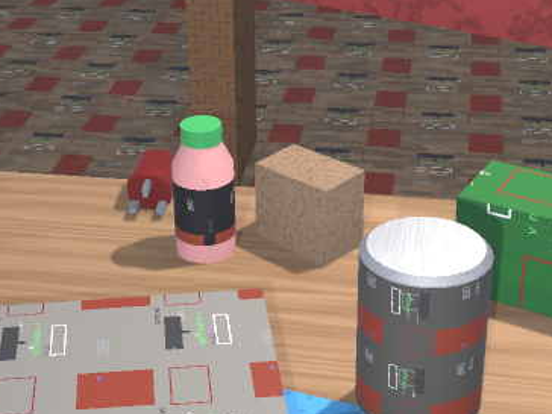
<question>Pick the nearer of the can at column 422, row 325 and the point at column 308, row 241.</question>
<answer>Should be the can at column 422, row 325.</answer>
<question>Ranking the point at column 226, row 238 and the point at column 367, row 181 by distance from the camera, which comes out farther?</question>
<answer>The point at column 367, row 181.</answer>
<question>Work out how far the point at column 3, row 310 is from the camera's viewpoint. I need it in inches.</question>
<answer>Roughly 30.4 inches from the viewpoint.</answer>
